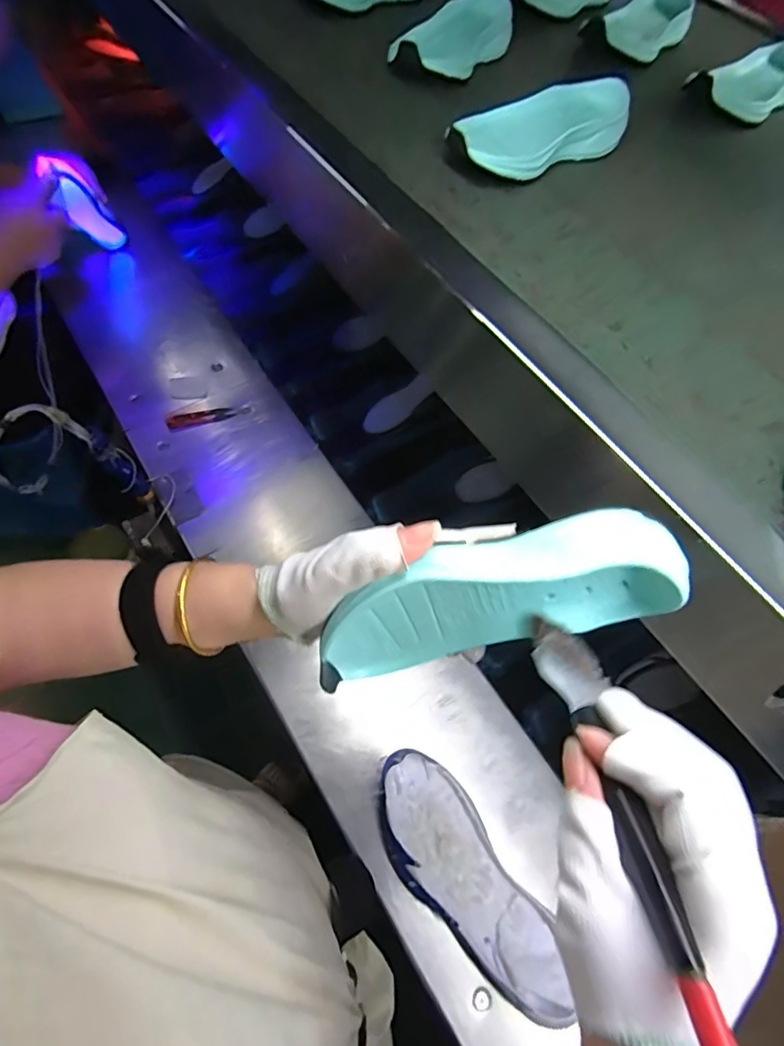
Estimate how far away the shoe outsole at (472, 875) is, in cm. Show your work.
Endpoints: (384, 762), (567, 1028)
Physical size ≈ 32.7 cm
Apparent size = √((567 - 384)² + (1028 - 762)²) = 323 px
Focal length ≈ 520 px
Distance = focal length · physical size / apparent size = 520 · 32.7 / 323 = 52.6 cm
